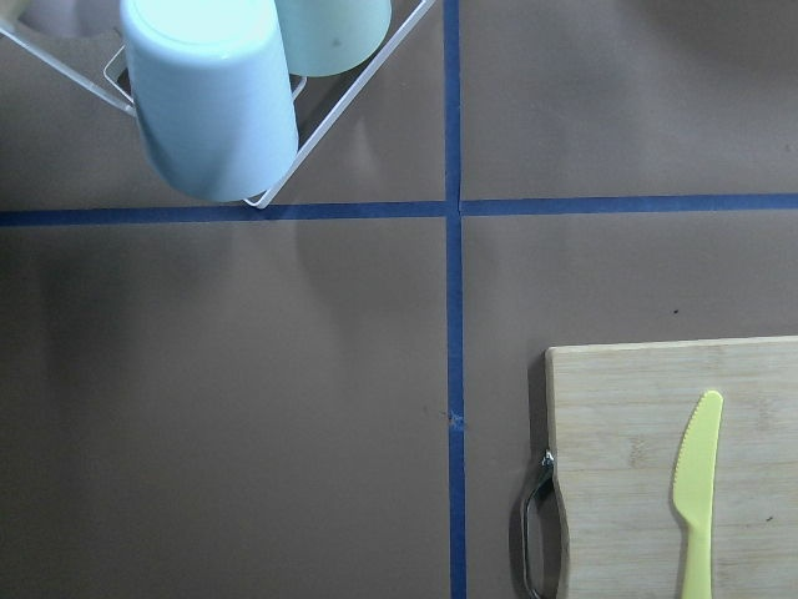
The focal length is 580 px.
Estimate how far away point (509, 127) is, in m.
0.36
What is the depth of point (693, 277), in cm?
35.4
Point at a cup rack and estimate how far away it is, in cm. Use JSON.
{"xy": [334, 115], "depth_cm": 36.2}
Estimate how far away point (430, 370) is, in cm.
36.1
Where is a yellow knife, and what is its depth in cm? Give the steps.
Position in the image: (697, 493)
Endpoints: (672, 493), (714, 495)
Span in the image = sqrt((714 - 672)**2 + (495 - 493)**2) = 42 px
Physical span ~ 2.4 cm
Depth = focal length * physical span / span in the image = 580 * 2.4 / 42 = 33.1 cm
